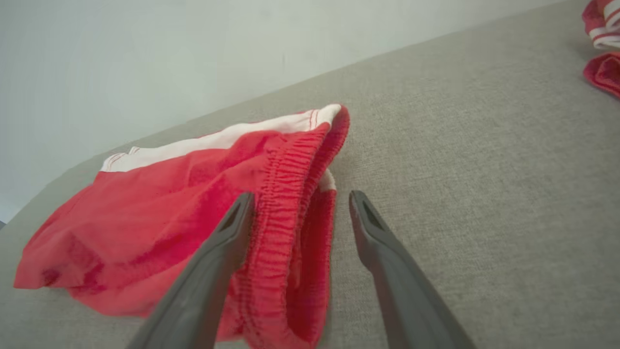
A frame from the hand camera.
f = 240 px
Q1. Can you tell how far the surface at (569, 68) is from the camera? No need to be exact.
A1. about 16 cm

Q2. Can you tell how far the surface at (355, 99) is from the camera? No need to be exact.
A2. about 23 cm

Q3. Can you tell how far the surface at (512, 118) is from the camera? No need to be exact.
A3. about 15 cm

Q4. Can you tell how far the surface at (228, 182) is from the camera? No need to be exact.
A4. about 13 cm

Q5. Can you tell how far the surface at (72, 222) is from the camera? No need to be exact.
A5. about 18 cm

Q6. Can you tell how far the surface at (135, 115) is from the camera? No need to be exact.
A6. about 55 cm

